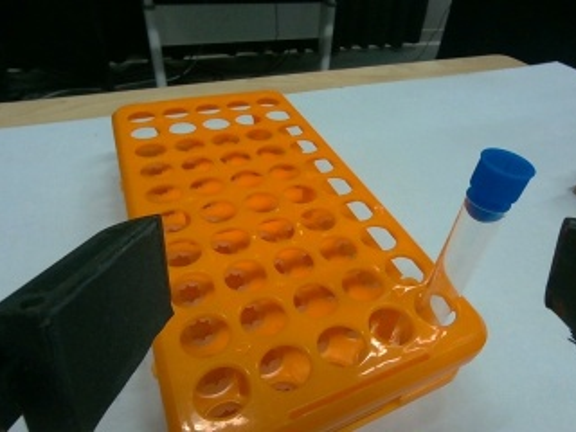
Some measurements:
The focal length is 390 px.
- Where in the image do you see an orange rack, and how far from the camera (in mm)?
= (236, 224), 194 millimeters
